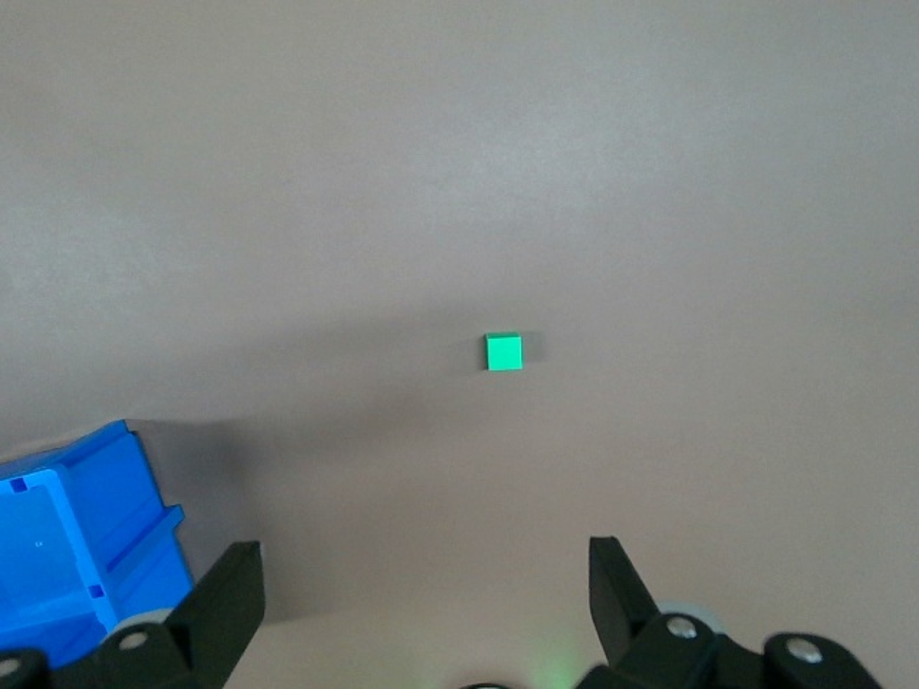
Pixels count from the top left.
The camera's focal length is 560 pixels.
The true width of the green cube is 3.7 cm.
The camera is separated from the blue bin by 49.7 cm.
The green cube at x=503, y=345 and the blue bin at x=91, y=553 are 43.1 cm apart.
